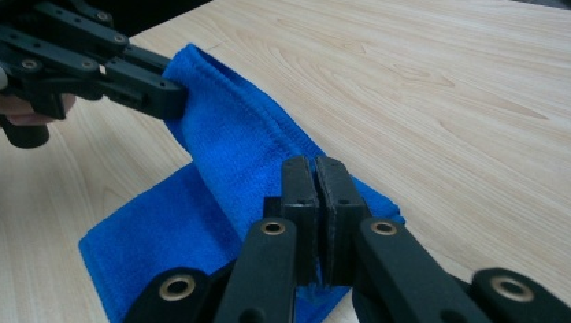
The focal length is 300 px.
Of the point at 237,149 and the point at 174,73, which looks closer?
the point at 237,149

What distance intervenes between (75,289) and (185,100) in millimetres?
145

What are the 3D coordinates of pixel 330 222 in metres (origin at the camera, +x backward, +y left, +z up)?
(-0.073, -0.011, -0.015)

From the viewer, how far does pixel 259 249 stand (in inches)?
2.43

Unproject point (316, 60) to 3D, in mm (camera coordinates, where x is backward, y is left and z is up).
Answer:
(-327, -35, 111)

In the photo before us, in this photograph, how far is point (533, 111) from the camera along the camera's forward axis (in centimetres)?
23.2

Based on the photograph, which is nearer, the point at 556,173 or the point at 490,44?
the point at 556,173

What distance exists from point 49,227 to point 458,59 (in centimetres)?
38.8

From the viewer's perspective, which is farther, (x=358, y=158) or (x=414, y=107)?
(x=414, y=107)

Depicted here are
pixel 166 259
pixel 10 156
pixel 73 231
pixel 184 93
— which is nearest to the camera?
pixel 184 93

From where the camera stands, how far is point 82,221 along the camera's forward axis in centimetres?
22.6

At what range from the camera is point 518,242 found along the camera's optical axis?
0.551ft

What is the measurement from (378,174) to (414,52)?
170mm

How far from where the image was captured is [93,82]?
0.478 ft

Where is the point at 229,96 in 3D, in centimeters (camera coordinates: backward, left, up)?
(-14.5, 2.7, 3.2)

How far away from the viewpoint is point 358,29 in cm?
36.2

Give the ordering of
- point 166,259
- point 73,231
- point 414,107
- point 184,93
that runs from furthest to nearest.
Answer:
1. point 414,107
2. point 73,231
3. point 166,259
4. point 184,93

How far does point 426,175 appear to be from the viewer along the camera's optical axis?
0.207 metres

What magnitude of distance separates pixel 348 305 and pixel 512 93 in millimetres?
225

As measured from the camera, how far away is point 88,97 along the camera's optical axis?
0.152 metres

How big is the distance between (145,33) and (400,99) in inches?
15.63

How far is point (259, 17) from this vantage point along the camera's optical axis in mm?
428

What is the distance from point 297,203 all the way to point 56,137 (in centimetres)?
33.5
